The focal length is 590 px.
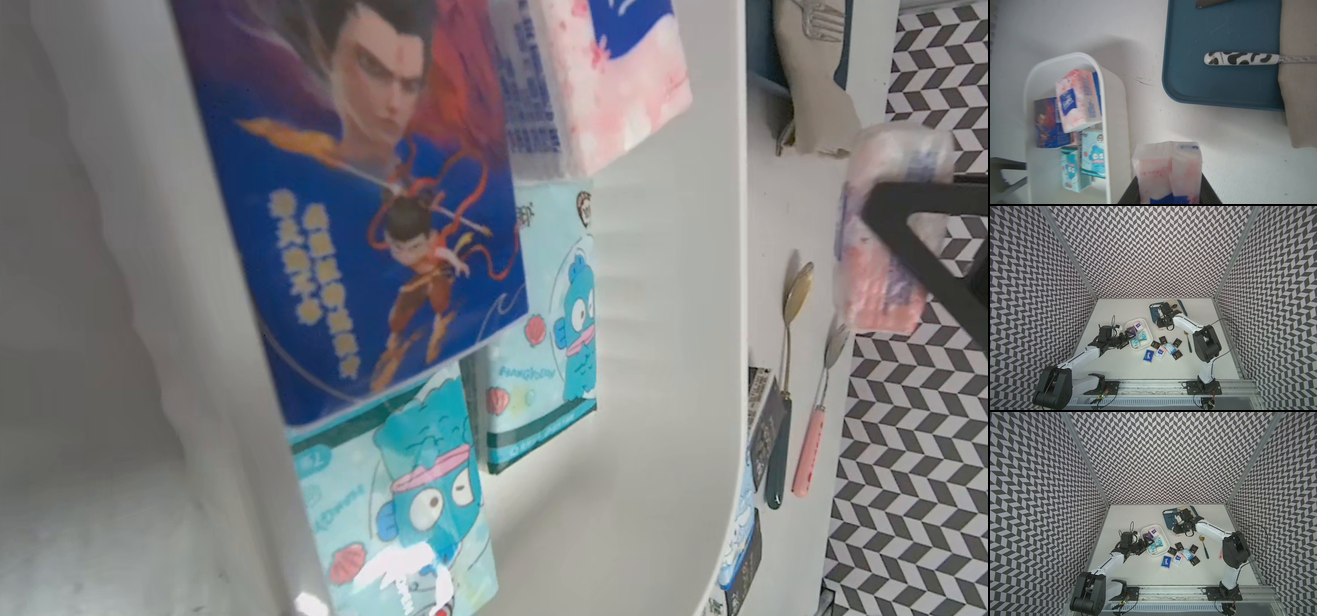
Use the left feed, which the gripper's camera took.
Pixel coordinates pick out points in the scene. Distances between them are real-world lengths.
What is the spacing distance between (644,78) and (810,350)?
46.4cm

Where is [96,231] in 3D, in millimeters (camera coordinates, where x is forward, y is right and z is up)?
(110, -70, 13)

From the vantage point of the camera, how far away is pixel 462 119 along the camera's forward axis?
0.369ft

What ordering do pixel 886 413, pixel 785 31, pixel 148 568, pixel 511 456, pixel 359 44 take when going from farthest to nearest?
pixel 886 413, pixel 785 31, pixel 511 456, pixel 148 568, pixel 359 44

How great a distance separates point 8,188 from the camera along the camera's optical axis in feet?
0.33

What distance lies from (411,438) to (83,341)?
65mm

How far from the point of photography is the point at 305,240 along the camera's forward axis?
92 millimetres

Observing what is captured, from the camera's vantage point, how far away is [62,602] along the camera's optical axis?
114 mm

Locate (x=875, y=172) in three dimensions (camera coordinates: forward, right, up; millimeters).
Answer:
(225, 155, 52)

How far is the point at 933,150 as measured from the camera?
21.7 cm

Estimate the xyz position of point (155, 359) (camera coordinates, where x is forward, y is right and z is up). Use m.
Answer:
(0.119, -0.064, -0.009)

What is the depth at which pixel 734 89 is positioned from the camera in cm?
17.6

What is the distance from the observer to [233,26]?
0.08 metres

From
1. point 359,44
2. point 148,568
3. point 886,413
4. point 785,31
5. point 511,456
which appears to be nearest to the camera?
point 359,44

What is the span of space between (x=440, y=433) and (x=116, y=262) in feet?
0.25

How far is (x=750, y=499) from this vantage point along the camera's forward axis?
39.2 cm

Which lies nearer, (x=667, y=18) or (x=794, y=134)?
(x=667, y=18)

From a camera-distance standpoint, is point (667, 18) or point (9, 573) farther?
point (667, 18)

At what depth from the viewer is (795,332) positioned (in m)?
0.47

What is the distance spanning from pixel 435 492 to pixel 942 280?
0.20 m

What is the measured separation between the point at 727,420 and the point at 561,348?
7.4cm

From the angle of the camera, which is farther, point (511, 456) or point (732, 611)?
point (732, 611)

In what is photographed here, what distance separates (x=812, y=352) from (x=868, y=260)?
1.056ft
